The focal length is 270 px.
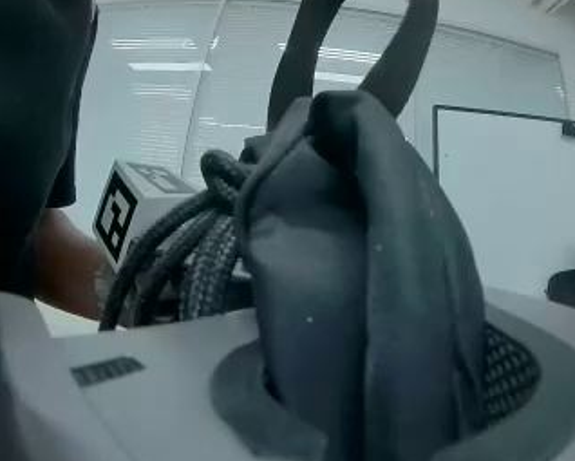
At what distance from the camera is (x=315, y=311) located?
7.4 centimetres

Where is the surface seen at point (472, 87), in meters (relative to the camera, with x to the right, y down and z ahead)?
(0.982, -0.768, 1.111)

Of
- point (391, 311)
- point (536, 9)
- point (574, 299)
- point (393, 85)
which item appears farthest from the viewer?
point (536, 9)

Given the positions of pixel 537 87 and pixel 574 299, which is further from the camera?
pixel 537 87

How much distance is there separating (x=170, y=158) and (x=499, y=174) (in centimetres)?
152.7

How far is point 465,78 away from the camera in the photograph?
1.114m

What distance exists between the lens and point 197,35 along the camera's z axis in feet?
4.404

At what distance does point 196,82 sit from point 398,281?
1.585 m

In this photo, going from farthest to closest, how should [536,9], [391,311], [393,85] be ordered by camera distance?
[536,9]
[393,85]
[391,311]

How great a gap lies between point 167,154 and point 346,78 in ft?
3.220

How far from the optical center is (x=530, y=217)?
0.820m

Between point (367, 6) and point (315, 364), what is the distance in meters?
1.692

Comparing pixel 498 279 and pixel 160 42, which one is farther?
pixel 160 42

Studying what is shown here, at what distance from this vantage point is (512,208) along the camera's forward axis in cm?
83.8

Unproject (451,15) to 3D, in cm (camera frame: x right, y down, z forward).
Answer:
(86.3, -124.2, 105.0)

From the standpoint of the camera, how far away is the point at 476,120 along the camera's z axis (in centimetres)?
84.6

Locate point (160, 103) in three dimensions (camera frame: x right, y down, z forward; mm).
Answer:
(-708, -605, 1401)

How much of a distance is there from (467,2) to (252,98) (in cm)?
144.2

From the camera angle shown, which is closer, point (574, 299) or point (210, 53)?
point (574, 299)

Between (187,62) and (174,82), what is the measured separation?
12.5 centimetres

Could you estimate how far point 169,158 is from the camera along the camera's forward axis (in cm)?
140.4

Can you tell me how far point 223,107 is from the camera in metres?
1.343

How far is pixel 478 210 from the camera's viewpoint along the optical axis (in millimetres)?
876
